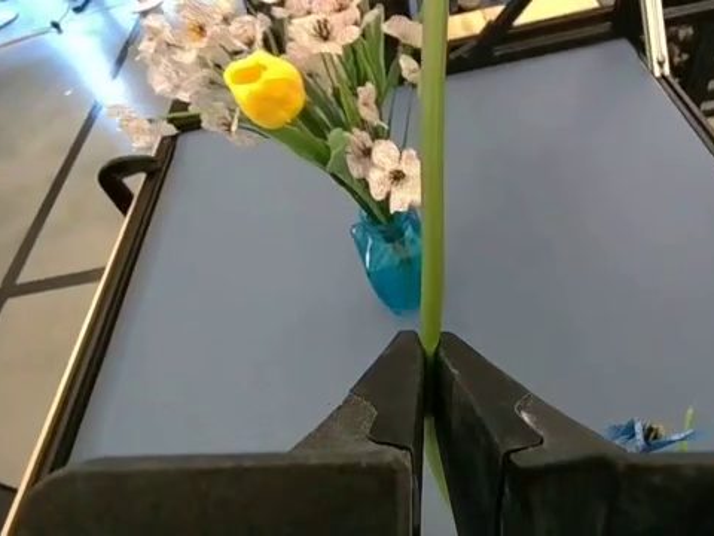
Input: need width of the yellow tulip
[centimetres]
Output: 3.5 centimeters
